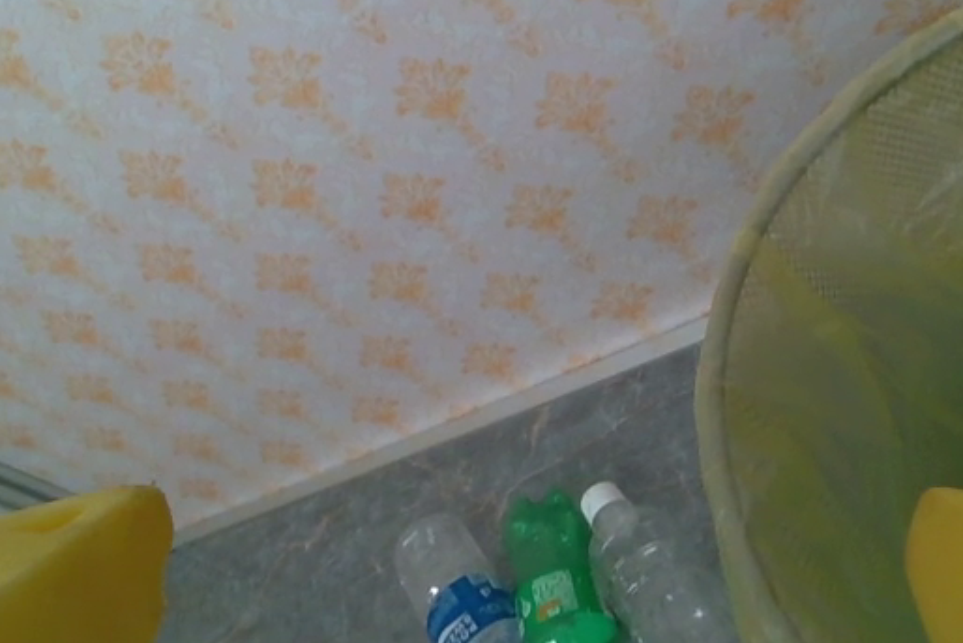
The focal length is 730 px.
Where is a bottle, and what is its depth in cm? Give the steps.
Pixel: (446, 576)
Endpoints: (430, 636), (510, 596)
Span in the image = √((510 − 430)² + (636 − 596)²) = 89 px
Physical span ≈ 6.0 cm
Depth = focal length × physical span / span in the image = 730 × 6.0 / 89 = 49.2 cm
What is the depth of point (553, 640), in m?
0.450
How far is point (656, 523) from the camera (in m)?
0.467
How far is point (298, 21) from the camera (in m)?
0.449
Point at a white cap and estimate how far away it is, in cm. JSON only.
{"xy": [604, 492], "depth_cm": 50.8}
